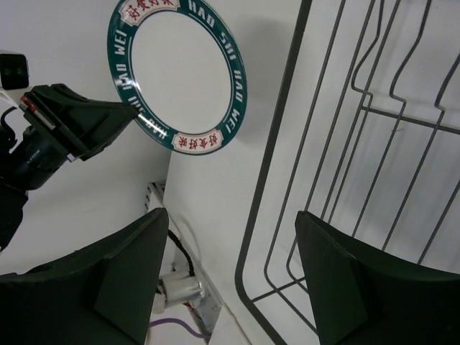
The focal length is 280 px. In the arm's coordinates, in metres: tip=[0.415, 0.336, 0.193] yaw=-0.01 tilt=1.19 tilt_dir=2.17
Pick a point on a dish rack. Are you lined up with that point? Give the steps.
Dish rack: pixel (382, 182)
Going straight down, the gripper lands at: (402, 199)
Offset right in the image ≈ -0.019 m
Offset up in the image ≈ 0.016 m
Image right, in the arm's axes = (cos(yaw), sin(yaw)) = (cos(-0.01), sin(-0.01)) = (1.000, -0.010)
Image up, in the arm's axes = (-sin(yaw), cos(yaw)) = (0.010, 1.000)
Move = offset right × image right + offset up × image up = -0.019 × (1.000, -0.010) + 0.016 × (0.010, 1.000) = (-0.019, 0.016) m
Goal = tip + move = (0.415, 0.336) + (-0.019, 0.016) = (0.396, 0.352) m
Length of the move = √((-0.019)² + 0.016²) = 0.025 m
Lined up (within 0.02 m)? 0.025 ≥ 0.02, so no
